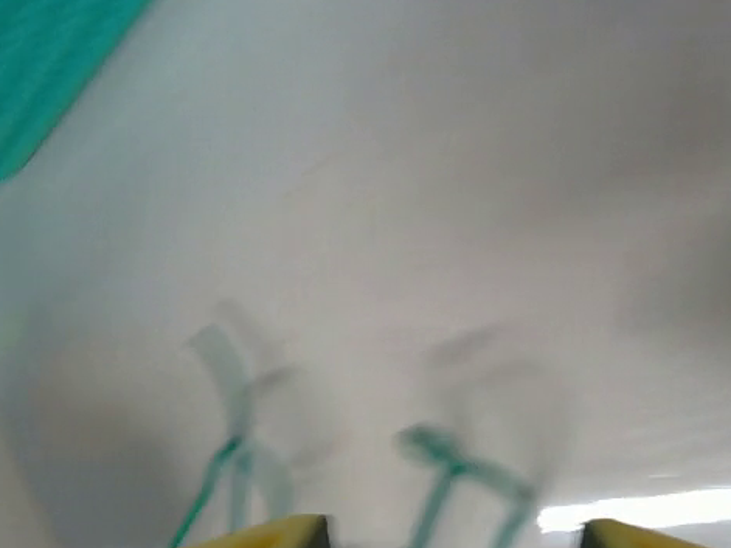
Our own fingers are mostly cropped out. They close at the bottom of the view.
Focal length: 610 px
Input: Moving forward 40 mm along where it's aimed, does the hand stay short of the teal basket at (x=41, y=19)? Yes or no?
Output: yes
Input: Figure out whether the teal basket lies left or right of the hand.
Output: left
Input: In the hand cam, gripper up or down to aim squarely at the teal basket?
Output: up
